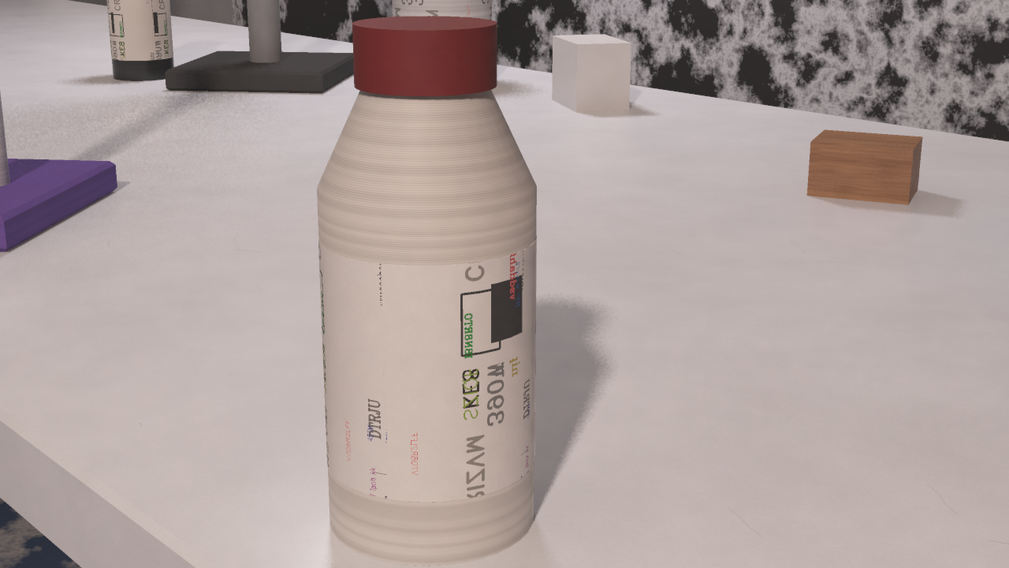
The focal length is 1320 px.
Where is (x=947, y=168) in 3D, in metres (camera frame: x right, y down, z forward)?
(0.230, -0.060, 0.687)

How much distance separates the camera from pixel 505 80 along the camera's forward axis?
3.265ft

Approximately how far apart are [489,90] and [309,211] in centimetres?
32.8

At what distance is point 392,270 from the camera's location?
26.6 centimetres

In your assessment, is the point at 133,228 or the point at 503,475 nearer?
the point at 503,475

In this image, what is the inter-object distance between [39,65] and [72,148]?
1.245ft

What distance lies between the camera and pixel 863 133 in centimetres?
63.8

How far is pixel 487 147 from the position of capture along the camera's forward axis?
0.27m

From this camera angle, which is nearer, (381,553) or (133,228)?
(381,553)

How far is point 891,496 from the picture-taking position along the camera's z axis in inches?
12.49

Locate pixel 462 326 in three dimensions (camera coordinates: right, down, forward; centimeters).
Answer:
(-0.9, 0.9, 27.0)

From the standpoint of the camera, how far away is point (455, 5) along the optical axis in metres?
0.93

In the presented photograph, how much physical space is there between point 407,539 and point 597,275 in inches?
8.97

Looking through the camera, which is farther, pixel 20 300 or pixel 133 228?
pixel 133 228

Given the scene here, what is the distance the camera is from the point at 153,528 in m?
0.30

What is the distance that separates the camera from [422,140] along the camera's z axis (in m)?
0.26

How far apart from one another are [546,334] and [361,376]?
161 mm
